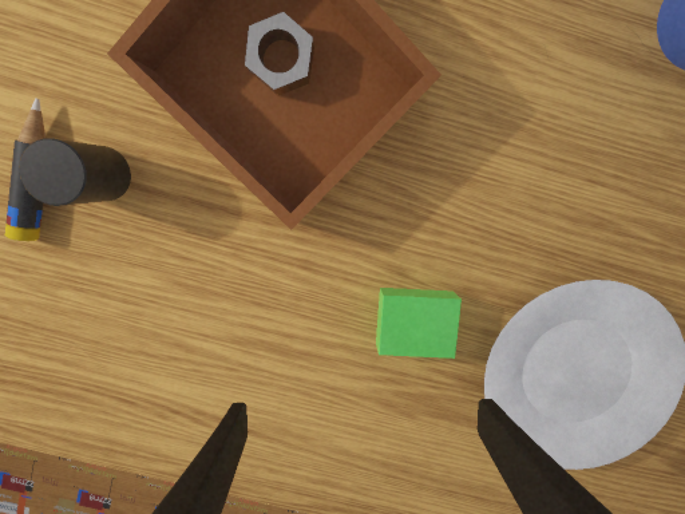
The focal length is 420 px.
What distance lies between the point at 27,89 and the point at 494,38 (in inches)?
12.22

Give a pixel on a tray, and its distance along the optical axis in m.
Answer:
(266, 121), 0.278 m

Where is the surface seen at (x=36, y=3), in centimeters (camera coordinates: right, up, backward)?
(-19.5, 16.2, -26.5)

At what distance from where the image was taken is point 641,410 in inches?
12.36

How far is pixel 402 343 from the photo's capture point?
0.948 feet

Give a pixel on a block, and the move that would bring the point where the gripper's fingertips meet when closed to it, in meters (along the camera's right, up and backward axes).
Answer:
(418,323), offset (0.044, 0.017, -0.124)

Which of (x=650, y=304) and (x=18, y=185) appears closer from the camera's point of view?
(x=18, y=185)

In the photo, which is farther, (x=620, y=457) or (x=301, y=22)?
(x=620, y=457)

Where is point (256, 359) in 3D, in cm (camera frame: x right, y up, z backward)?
(-6.5, -7.7, -31.2)

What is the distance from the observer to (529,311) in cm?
29.4

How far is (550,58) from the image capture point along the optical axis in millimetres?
277

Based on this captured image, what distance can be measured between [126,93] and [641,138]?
0.35 metres

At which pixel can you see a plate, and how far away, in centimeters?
(589,371), 31.5 centimeters

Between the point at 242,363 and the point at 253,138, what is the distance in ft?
0.54

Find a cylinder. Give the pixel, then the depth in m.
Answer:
(72, 172), 0.233 m

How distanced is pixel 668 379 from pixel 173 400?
371 millimetres

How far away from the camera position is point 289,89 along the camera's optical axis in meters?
0.27

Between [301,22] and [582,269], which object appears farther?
[582,269]

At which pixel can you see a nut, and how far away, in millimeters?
[274, 34], 257 millimeters

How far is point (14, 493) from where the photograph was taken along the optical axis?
4.338 ft

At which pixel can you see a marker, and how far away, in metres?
[19,200], 0.270 metres

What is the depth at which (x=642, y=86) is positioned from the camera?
28.1 centimetres

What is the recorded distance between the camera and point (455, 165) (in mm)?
289
